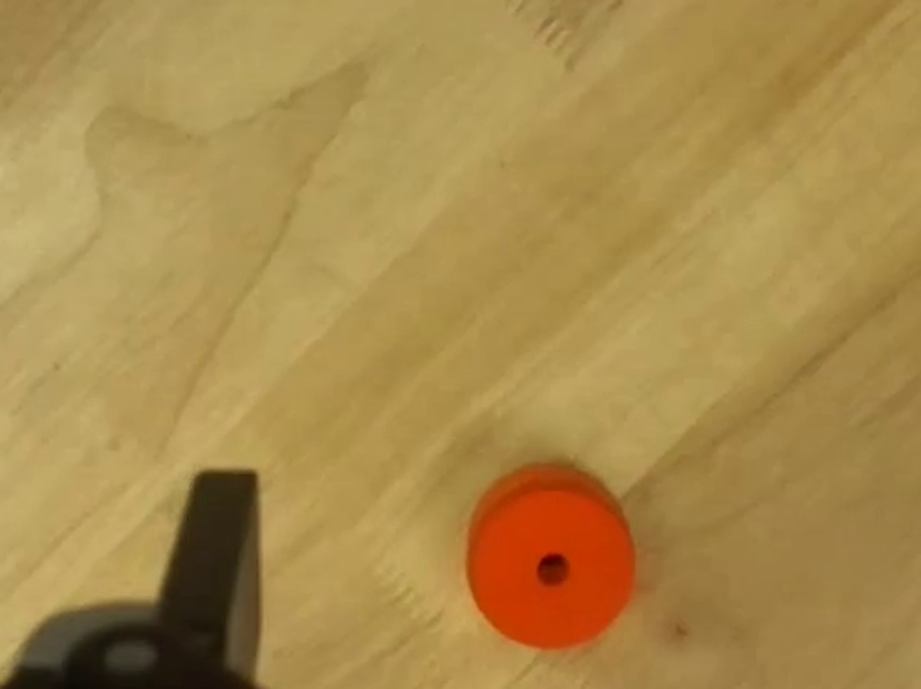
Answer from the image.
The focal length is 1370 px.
the small red-orange disc physical width - 3.7 centimetres
